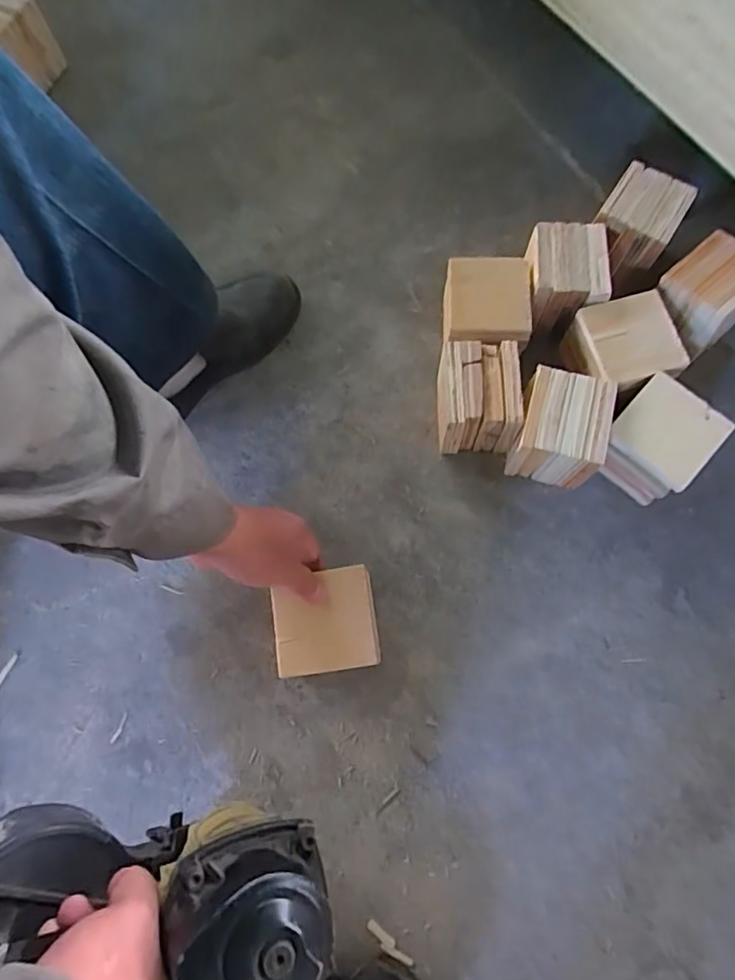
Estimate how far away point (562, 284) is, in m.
0.63
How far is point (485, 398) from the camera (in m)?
0.57
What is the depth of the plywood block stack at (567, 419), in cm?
60.8
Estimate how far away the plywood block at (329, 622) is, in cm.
52.2
